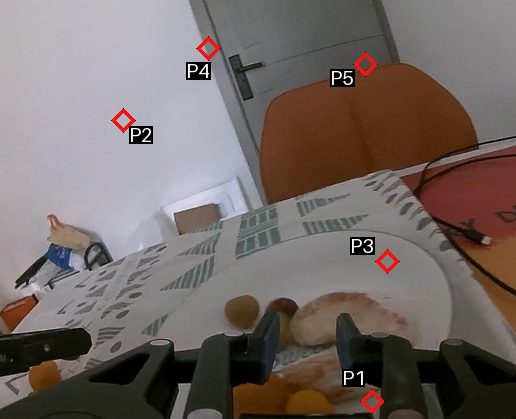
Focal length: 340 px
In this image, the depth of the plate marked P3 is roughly 0.23 meters.
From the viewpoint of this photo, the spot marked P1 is 0.15 meters away.
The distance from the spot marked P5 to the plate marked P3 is 1.54 meters.
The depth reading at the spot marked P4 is 1.53 meters.
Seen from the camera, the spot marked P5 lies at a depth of 1.51 meters.
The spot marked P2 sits 1.69 meters from the camera.
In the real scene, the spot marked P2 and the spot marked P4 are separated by 0.58 meters, point to point.
